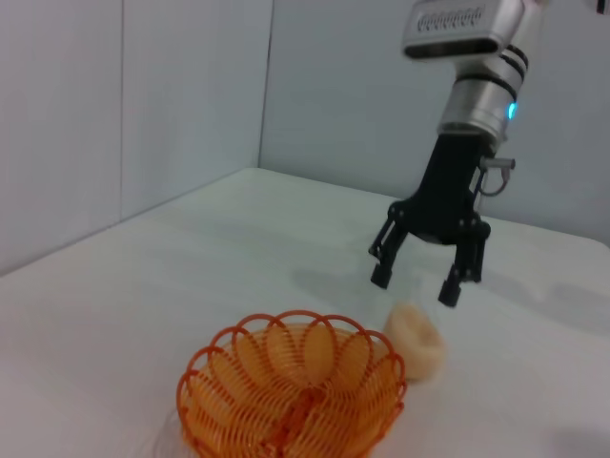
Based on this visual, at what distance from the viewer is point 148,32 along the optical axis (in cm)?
64.7

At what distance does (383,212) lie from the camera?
2.894 feet

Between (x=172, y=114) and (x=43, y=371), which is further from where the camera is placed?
(x=172, y=114)

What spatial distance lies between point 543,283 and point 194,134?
48.7 centimetres

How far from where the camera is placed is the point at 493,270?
72.1 cm

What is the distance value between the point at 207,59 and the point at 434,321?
45.4 cm

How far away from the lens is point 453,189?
48.6 centimetres

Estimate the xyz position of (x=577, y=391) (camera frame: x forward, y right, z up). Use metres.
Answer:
(0.493, 0.234, -0.135)

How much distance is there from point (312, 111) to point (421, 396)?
0.610 m

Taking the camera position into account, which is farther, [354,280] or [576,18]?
[576,18]

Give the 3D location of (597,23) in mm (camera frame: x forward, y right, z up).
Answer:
(807, 411, 287)

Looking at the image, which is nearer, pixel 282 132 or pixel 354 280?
pixel 354 280

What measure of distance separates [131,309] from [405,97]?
1.885 feet

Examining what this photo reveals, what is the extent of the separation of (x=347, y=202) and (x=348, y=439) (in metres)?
0.563

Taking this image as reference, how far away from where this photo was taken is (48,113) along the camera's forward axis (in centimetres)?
54.3

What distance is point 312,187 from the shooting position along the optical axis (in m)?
0.956

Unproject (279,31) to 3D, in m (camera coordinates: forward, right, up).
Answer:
(0.939, -0.030, 0.323)

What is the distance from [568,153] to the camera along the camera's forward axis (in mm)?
871

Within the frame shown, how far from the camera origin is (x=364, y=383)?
0.409 metres

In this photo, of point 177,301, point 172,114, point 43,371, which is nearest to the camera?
point 43,371

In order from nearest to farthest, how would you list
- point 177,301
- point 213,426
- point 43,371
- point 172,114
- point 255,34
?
point 213,426 → point 43,371 → point 177,301 → point 172,114 → point 255,34

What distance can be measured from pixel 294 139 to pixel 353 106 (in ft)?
0.386

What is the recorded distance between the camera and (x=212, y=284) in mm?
582
